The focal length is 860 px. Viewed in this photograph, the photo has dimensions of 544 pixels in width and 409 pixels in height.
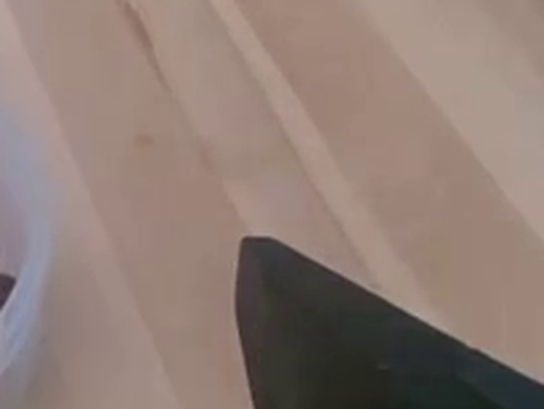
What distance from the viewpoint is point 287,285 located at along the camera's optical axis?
0.092 m

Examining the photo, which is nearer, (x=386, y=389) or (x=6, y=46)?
(x=386, y=389)

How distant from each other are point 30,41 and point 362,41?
144 mm

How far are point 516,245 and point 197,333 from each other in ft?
0.394

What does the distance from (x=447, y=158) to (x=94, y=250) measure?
142mm

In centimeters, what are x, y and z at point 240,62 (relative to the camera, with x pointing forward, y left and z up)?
(37.3, 1.4, 6.1)

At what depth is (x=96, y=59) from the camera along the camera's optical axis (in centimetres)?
36.6

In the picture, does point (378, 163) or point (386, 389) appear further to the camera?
point (378, 163)

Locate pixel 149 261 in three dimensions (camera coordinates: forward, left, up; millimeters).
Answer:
(319, 46, -21)

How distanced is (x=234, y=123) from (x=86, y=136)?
61mm

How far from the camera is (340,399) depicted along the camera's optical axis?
8.1 cm

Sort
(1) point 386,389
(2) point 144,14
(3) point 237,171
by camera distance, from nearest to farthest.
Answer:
(1) point 386,389, (3) point 237,171, (2) point 144,14

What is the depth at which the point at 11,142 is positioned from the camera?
0.806 feet

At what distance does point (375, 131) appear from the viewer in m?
0.361

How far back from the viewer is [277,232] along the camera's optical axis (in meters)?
0.332

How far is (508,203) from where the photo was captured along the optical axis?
1.147 feet

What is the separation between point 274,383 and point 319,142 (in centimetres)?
26.4

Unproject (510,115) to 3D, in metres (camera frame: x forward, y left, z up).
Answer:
(0.372, -0.091, 0.036)

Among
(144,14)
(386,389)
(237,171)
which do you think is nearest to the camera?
(386,389)

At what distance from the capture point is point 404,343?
80 millimetres

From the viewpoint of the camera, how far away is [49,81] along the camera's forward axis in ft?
1.173
